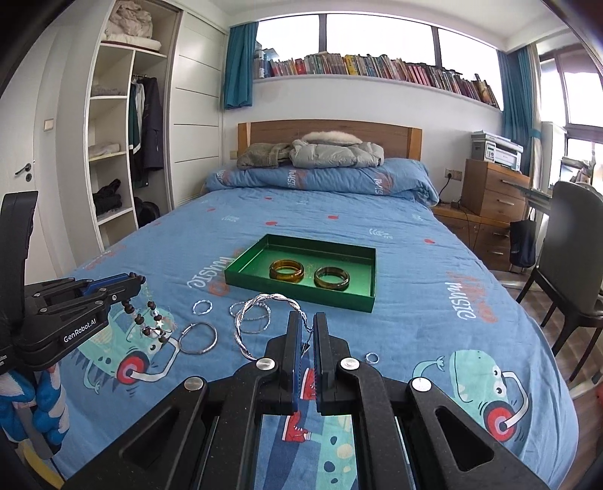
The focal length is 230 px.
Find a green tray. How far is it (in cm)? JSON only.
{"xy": [252, 262], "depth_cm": 56.3}
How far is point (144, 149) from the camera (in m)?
1.160
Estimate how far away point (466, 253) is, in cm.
67.2
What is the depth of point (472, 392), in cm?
22.7
